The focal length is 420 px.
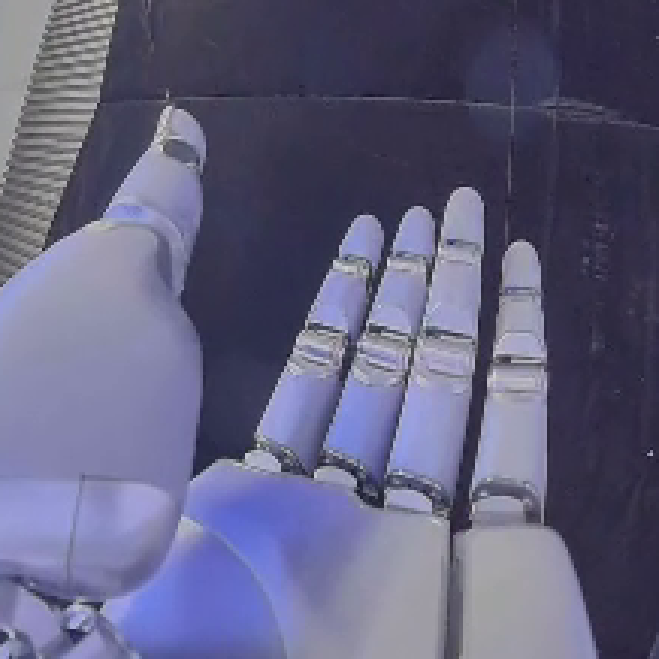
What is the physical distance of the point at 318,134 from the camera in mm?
741

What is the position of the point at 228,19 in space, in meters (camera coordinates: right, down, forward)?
(-0.218, -0.575, 0.815)

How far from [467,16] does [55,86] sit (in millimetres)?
1262

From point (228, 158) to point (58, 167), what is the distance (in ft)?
2.189

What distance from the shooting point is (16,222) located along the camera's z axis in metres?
1.106

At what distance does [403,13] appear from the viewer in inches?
27.40

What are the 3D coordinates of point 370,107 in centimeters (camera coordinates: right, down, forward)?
(8.5, -32.2, 71.3)

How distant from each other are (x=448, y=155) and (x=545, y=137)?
0.584 feet

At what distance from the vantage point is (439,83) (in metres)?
0.681

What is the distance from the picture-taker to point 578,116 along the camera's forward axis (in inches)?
24.82

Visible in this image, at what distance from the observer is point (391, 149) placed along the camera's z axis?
2.310 ft

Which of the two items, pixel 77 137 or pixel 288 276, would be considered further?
pixel 77 137

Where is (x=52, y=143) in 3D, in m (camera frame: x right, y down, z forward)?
(-0.875, -0.459, 1.044)

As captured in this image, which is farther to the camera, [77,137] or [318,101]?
[77,137]

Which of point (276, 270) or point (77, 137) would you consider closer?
point (276, 270)

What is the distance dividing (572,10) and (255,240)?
703mm

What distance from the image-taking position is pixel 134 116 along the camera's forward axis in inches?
35.41

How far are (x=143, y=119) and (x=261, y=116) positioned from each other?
35.1 centimetres

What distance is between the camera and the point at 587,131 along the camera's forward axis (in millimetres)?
629

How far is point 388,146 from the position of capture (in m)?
0.705

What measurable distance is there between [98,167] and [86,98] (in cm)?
24.2
